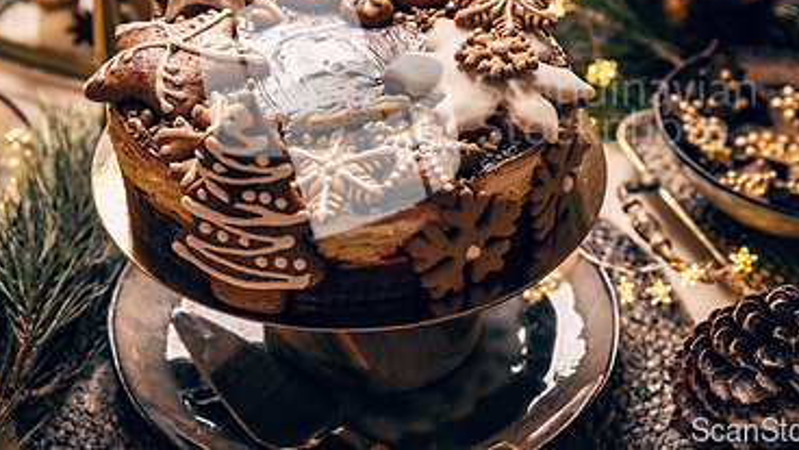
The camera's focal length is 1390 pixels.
Prompt: In this picture, how far from the camera is the gingerbread tree cookie near (246, 211) (centimetres)?
Response: 58.4 centimetres.

Prompt: Depth of the baked dessert loaf near (348, 133) from the viewer (centimetres)?
Response: 60.3 centimetres.

Prompt: Estimate how far from the lens the bowl filled with cookie near (795, 142) is. Give it in centimetres.
Response: 82.3 centimetres.

Prompt: Is the point at (315, 105) located more distant from the camera compared to the point at (758, 129)?
Response: No.

